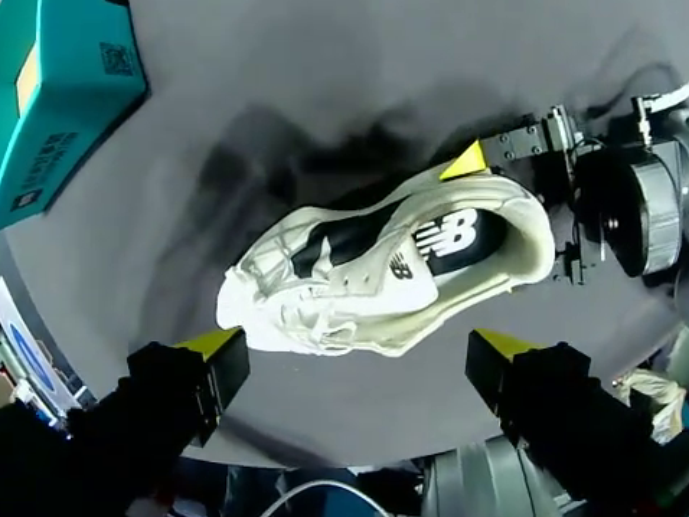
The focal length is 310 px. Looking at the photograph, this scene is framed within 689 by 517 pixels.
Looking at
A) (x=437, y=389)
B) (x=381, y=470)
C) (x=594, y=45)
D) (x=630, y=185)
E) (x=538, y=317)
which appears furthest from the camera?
(x=381, y=470)

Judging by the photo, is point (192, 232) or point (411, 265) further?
point (192, 232)

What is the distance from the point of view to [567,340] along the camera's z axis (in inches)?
11.50

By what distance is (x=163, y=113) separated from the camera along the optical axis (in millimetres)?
246

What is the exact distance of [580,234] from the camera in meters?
0.163

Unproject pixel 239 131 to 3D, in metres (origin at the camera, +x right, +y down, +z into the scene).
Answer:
(-0.096, -0.111, 0.246)

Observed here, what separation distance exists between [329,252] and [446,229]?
87mm

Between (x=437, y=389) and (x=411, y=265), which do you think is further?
(x=437, y=389)

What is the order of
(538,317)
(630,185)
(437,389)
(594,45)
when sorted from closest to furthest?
1. (630,185)
2. (594,45)
3. (538,317)
4. (437,389)

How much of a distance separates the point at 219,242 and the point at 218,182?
6.2 centimetres

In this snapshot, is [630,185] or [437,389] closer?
[630,185]

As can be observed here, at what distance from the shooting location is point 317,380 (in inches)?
14.03

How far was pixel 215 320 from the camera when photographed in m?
0.340

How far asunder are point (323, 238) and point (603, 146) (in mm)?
209

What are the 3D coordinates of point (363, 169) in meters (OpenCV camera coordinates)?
(0.016, -0.074, 0.246)

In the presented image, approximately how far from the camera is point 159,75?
22.9 cm

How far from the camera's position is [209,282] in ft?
1.044

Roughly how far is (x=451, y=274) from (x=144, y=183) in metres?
0.324

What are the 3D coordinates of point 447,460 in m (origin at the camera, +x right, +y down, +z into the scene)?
(0.263, 0.566, 0.672)

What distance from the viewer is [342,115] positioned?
9.07 inches

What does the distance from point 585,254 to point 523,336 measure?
161 mm

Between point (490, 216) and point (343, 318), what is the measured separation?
0.429 feet

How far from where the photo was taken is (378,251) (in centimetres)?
17.7
